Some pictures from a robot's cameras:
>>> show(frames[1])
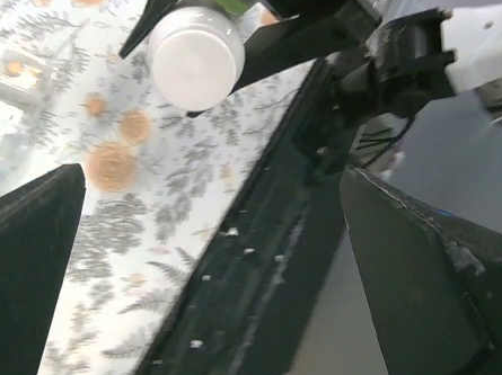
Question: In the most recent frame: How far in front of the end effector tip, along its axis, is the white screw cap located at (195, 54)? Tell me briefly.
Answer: 6.9 centimetres forward.

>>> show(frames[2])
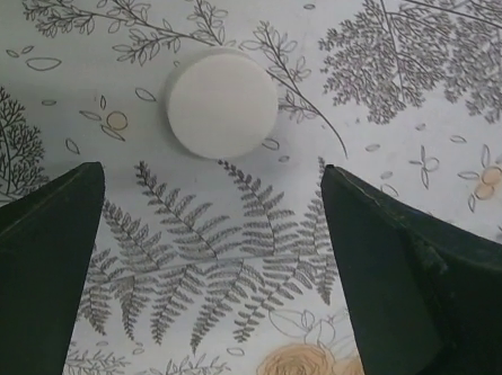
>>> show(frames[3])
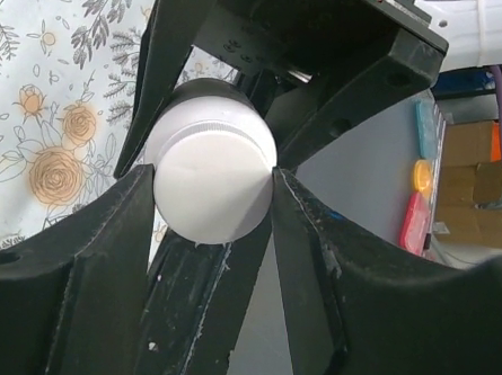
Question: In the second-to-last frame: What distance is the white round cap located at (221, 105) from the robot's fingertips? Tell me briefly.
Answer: Approximately 2.9 centimetres.

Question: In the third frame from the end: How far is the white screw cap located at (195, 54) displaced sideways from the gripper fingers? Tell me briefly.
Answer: Around 0.9 centimetres left.

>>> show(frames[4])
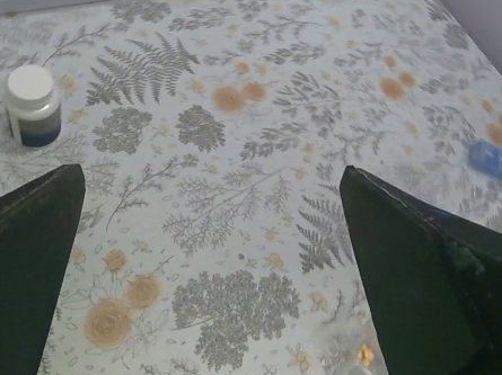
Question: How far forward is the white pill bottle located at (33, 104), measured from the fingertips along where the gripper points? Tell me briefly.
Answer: About 18.2 centimetres.

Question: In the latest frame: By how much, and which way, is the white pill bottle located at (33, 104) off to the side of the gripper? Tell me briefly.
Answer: Looks like 16.3 centimetres left.

